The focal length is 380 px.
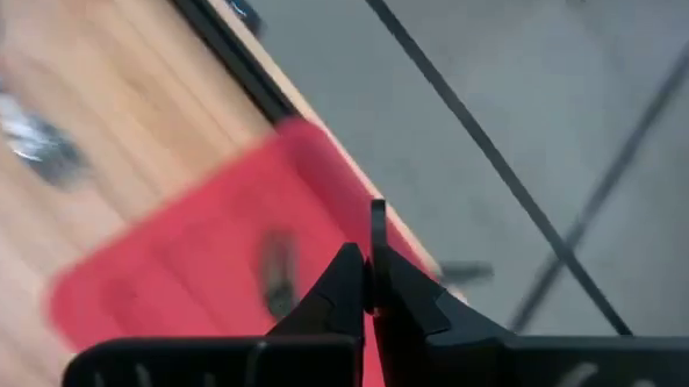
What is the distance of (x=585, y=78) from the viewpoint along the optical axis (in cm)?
192.3

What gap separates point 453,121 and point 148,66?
4.509 ft

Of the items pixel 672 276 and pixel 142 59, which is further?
pixel 672 276

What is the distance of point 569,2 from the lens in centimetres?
199.4

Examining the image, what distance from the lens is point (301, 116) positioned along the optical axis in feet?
1.014

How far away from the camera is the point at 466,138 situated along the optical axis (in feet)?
4.997

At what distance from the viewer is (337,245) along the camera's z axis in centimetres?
31.5

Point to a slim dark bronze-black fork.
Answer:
[375,243]

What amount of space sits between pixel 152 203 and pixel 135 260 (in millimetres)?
41

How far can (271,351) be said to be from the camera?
3.5 centimetres

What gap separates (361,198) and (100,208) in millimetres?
180

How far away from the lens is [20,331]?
0.222 metres

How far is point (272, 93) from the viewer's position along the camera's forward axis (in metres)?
0.303

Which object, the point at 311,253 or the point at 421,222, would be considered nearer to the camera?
the point at 311,253

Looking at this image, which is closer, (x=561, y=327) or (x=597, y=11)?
(x=561, y=327)

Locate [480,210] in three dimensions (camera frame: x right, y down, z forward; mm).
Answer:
(527, 68, 1477)

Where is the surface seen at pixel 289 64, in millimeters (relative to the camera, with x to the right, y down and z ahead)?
(-185, -436, 1266)

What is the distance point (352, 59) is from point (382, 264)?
1.381 metres
